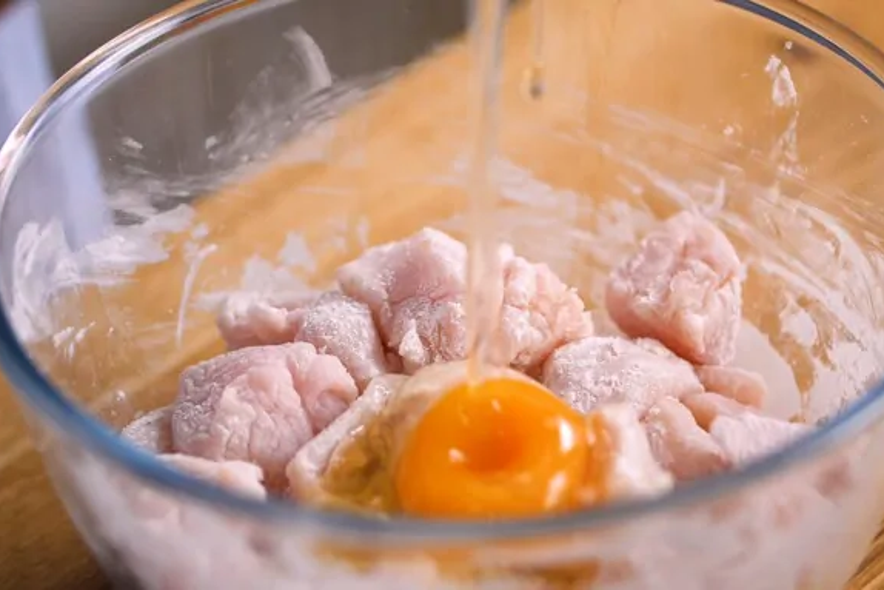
the raw chicken piece at (259, 404), width
Answer:
4.1 centimetres
Before I go further, how long is the raw egg at (495, 453)?
Answer:
3.9 centimetres
What depth does the camera see the raw egg at (495, 453) at?
Answer:
39.1 centimetres
